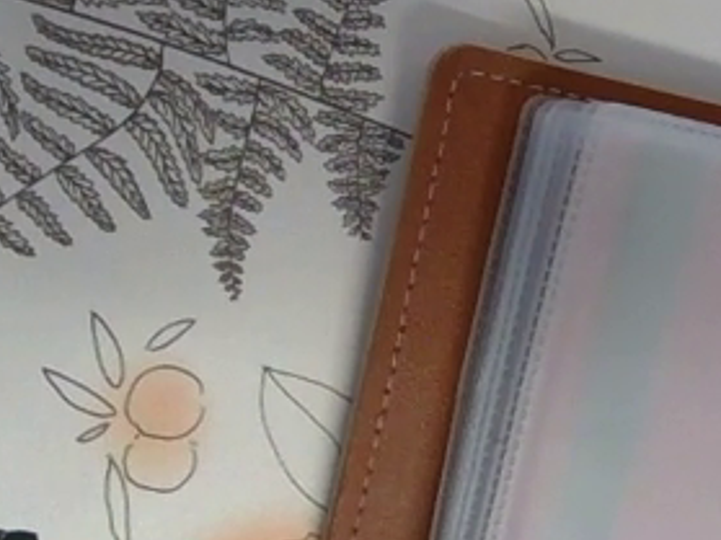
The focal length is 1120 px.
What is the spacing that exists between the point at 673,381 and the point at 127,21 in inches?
3.47

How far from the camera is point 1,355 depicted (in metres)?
0.146

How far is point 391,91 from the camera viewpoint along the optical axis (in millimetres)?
152

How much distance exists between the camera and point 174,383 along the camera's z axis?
153 mm

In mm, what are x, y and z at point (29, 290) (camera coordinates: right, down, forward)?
(-42, 2, 146)

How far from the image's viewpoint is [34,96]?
0.462 ft

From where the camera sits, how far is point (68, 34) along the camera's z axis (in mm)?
140

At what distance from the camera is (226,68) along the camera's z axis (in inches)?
5.75

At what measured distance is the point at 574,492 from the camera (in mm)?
155

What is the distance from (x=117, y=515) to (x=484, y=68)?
7.8cm

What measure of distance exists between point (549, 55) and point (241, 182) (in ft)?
0.155

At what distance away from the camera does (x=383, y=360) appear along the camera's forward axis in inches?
6.18

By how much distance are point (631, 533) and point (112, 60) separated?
0.096 m

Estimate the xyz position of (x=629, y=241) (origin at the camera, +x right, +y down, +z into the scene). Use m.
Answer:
(0.036, -0.004, 0.149)

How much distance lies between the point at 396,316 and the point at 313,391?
0.016m

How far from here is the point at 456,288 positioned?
15.6cm

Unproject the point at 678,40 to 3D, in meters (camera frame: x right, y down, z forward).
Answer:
(0.047, -0.034, 0.162)

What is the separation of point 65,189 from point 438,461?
0.063 m
